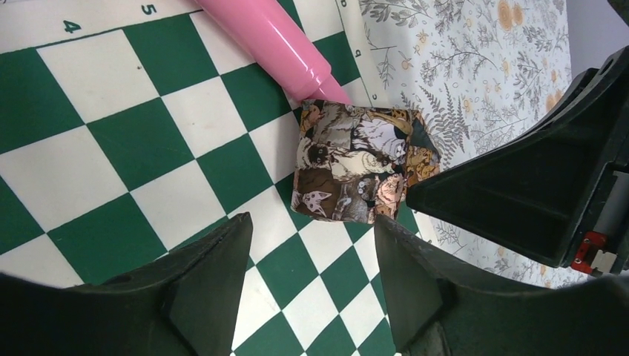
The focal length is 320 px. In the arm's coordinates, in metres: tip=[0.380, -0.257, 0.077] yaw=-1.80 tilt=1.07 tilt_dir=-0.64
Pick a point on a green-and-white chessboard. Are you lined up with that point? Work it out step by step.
Green-and-white chessboard: at (149, 130)
Spot straight below the gripper: (252, 216)
Error right in the image ≈ -0.061 m
Error up in the image ≈ 0.045 m
Image right, in the arm's axes = (cos(yaw), sin(yaw)) = (cos(-1.80), sin(-1.80)) = (-0.227, -0.974)
Image up, in the arm's axes = (-sin(yaw), cos(yaw)) = (0.974, -0.227)
Move = error right · image right + error up · image up = -0.061 · (-0.227, -0.974) + 0.045 · (0.974, -0.227) = (0.058, 0.049) m
New position = tip + move = (0.380, -0.257) + (0.058, 0.049) = (0.438, -0.208) m
Distance to move = √(0.058² + 0.049²) = 0.076 m
Lined up (within 0.02 m)? 0.076 ≥ 0.02, so no
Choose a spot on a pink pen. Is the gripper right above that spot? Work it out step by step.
Pink pen: at (256, 21)
Spot straight below the gripper: (252, 216)
Error right in the image ≈ -0.016 m
Error up in the image ≈ 0.105 m
Image right, in the arm's axes = (cos(yaw), sin(yaw)) = (cos(-1.80), sin(-1.80)) = (-0.227, -0.974)
Image up, in the arm's axes = (-sin(yaw), cos(yaw)) = (0.974, -0.227)
Move = error right · image right + error up · image up = -0.016 · (-0.227, -0.974) + 0.105 · (0.974, -0.227) = (0.106, -0.008) m
New position = tip + move = (0.380, -0.257) + (0.106, -0.008) = (0.486, -0.265) m
Distance to move = √(0.106² + (-0.008)²) = 0.106 m
Lined up (within 0.02 m)? 0.106 ≥ 0.02, so no
